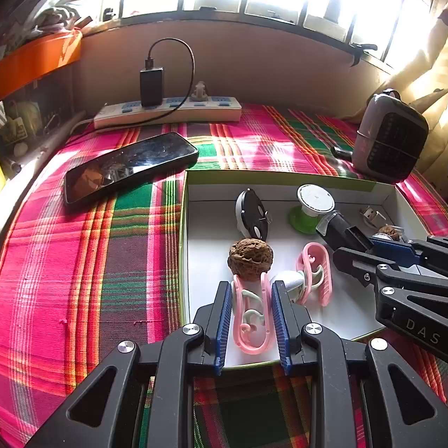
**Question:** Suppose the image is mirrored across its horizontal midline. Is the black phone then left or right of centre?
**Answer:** Left.

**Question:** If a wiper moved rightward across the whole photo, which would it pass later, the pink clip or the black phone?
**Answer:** The pink clip.

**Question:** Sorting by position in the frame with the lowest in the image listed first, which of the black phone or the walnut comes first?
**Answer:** The walnut.

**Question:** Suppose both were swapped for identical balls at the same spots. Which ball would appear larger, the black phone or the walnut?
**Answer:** The walnut.

